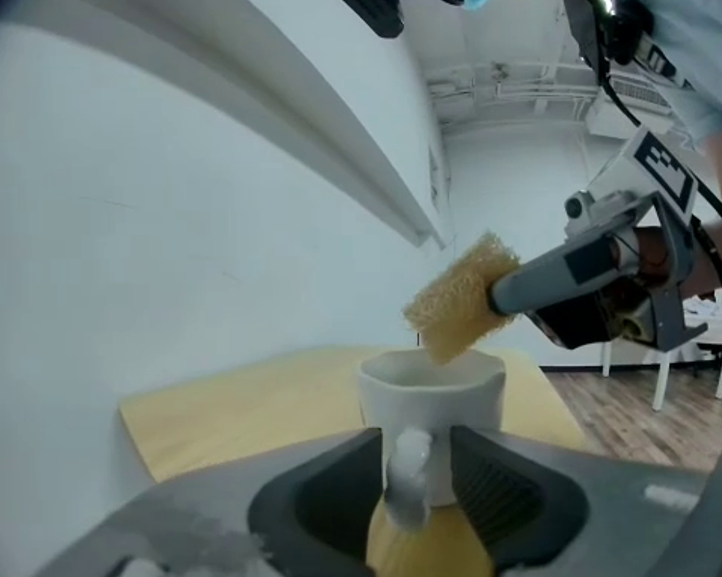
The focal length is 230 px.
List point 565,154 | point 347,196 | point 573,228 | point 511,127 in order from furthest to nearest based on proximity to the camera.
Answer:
point 511,127 → point 565,154 → point 347,196 → point 573,228

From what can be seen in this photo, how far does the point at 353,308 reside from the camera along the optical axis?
0.93m

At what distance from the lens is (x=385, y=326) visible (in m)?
1.20

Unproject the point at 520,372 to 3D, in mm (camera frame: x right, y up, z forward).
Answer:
(263, -140, 305)

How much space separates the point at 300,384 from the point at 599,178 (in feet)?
1.47

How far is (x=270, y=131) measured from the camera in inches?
21.88

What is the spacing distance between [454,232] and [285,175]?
6.603ft

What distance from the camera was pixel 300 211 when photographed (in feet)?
2.21

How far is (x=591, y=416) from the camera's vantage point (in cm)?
78.3

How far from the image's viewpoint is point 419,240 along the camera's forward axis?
70.80 inches

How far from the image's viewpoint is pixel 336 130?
2.312 ft

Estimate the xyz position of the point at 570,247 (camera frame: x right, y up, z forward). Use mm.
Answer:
(107, 24, 88)

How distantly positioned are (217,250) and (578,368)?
272.9 centimetres

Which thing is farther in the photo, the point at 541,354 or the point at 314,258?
the point at 541,354

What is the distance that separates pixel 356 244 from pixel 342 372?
637mm

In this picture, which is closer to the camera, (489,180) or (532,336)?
(532,336)

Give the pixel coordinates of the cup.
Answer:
(434, 392)

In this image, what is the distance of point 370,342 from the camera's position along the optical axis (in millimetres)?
1037
